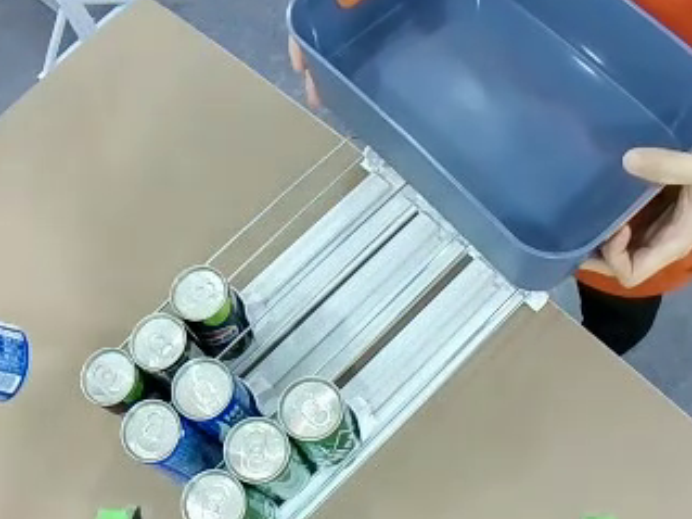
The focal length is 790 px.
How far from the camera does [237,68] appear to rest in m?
0.919

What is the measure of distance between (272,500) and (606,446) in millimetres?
312

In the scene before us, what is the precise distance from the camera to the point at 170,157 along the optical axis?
34.54 inches

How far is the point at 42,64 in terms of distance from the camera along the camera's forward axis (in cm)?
214.1

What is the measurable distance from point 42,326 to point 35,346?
0.023 m

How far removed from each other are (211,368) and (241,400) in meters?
0.044

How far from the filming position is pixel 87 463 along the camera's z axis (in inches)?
29.12

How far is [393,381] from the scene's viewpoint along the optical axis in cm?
73.0

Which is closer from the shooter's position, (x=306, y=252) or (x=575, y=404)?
(x=575, y=404)

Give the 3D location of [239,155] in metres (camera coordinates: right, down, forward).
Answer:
(-0.119, -0.117, 0.865)

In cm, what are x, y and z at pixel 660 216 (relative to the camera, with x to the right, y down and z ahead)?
(22.8, -3.4, 53.5)

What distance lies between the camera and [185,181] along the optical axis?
0.862 metres

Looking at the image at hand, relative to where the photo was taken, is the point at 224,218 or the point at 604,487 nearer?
the point at 604,487

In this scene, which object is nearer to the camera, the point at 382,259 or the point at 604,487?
the point at 604,487

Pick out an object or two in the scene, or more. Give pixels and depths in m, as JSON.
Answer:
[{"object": "empty blue tub", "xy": [515, 98], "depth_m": 0.608}]

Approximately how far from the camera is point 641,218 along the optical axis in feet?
1.800

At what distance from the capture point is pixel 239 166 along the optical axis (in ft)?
2.821

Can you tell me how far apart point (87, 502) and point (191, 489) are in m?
0.214
